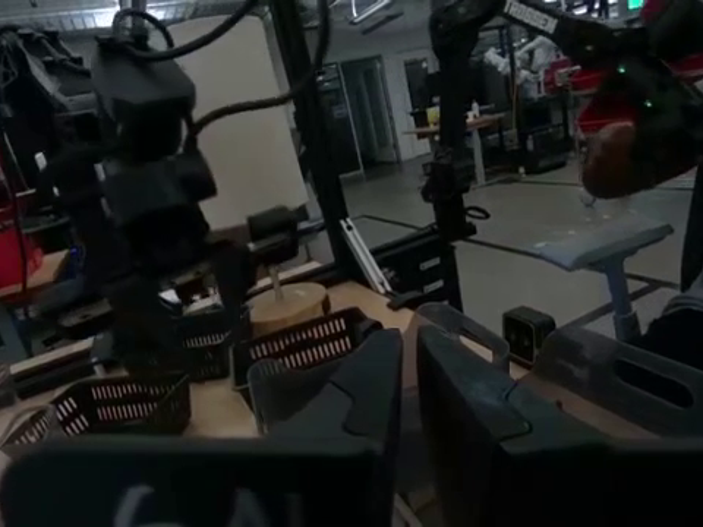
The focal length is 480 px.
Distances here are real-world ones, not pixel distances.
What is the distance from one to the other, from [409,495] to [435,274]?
590 mm

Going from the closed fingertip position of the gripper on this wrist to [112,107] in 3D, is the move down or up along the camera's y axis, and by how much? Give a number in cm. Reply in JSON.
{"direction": "up", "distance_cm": 12.3}

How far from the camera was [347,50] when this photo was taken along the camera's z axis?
451.3 centimetres

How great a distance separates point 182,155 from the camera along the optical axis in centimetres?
32.8

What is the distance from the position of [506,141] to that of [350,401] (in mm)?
4299

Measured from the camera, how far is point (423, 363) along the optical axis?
0.310ft

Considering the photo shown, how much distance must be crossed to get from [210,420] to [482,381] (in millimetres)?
492

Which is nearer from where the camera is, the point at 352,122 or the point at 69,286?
the point at 69,286

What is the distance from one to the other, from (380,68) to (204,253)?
466.4 centimetres

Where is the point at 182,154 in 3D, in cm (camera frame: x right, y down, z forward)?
(-11.6, -7.5, 33.2)

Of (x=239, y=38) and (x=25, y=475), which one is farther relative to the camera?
(x=239, y=38)

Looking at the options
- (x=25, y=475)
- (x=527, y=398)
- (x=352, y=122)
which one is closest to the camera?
(x=25, y=475)

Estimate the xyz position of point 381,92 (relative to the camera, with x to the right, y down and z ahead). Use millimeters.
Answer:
(299, -1673, 4657)

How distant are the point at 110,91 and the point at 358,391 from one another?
0.318m

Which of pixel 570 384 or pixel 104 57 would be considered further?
pixel 570 384

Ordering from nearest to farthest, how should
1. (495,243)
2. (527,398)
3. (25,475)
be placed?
(25,475), (527,398), (495,243)

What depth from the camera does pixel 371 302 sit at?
73.1 cm

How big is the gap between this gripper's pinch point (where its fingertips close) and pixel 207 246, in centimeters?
26.7

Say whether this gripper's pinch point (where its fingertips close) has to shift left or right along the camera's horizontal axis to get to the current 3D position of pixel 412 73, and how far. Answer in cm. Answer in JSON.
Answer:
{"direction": "right", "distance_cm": 58.7}

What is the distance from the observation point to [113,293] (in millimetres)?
326

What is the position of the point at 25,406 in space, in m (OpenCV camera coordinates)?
(-0.438, 0.192, 0.650)

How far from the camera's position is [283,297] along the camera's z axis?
73.2 centimetres

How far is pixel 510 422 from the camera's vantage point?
0.062 m

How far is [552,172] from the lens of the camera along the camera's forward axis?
4.216 meters

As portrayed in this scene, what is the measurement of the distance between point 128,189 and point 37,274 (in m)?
2.369

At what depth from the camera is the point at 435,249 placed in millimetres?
897

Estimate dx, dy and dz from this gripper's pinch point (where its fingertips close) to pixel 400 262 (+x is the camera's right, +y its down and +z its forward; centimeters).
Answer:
(7.6, -2.1, 76.0)
